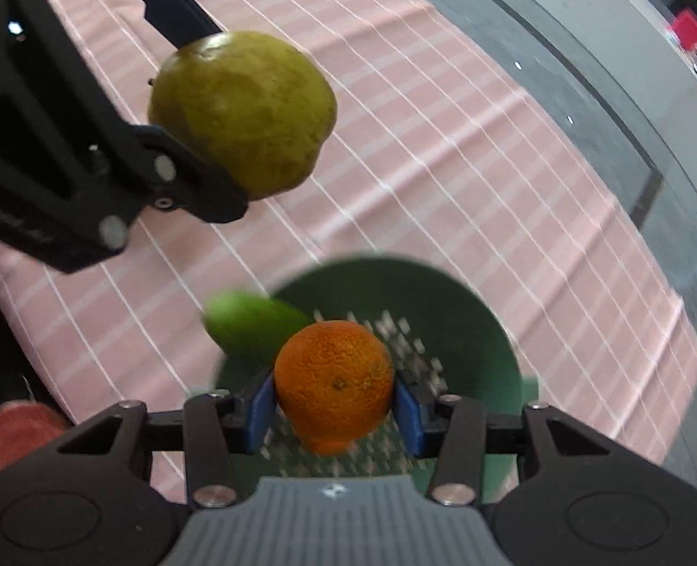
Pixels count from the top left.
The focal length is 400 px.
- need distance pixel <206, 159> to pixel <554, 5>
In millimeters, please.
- approx 1632 millimeters
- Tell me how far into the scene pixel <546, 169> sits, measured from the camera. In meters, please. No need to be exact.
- Maybe 0.39 meters.
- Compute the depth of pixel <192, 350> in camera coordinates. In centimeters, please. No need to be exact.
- The camera is 28 centimeters from pixel <192, 350>.
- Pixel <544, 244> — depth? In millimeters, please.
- About 366 millimeters from the camera.
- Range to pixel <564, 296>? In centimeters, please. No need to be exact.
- Estimated at 36 centimeters.
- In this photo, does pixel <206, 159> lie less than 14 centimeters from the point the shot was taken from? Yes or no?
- yes
